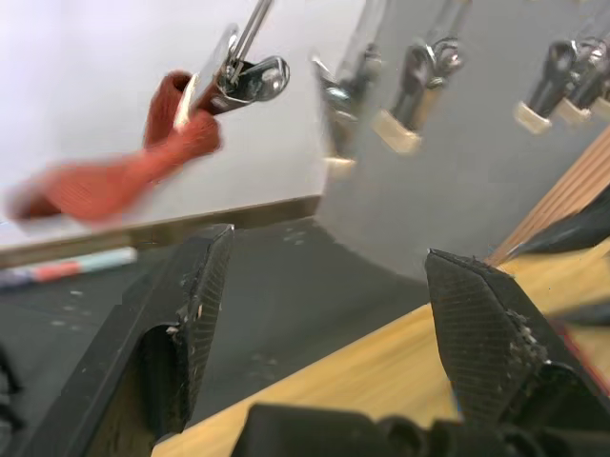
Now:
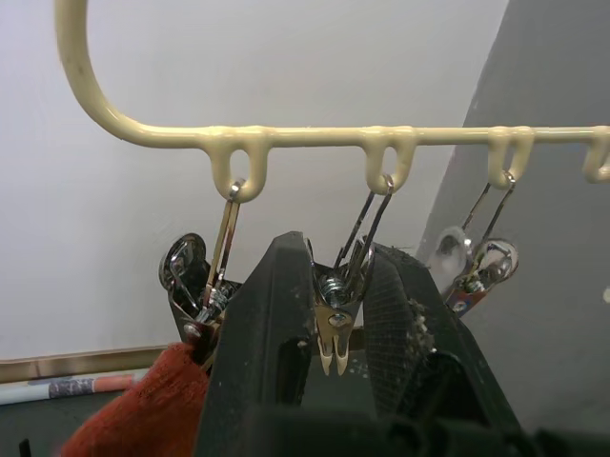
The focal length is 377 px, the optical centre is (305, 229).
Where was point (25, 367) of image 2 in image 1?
out of view
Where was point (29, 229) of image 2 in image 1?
out of view
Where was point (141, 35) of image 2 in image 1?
out of view
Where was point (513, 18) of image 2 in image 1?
out of view
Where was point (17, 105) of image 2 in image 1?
out of view
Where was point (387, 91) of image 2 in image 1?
out of view
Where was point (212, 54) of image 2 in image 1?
out of view
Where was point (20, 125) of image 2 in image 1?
out of view
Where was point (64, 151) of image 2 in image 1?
out of view
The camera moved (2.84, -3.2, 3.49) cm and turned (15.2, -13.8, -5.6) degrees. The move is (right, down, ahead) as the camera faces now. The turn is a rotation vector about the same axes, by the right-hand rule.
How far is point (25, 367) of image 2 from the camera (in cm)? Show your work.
Match in image 1: out of view, so can't triangulate
Depth ≈ 73.0 cm
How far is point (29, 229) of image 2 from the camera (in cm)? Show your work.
Match in image 1: out of view, so can't triangulate
Depth ≈ 59.9 cm
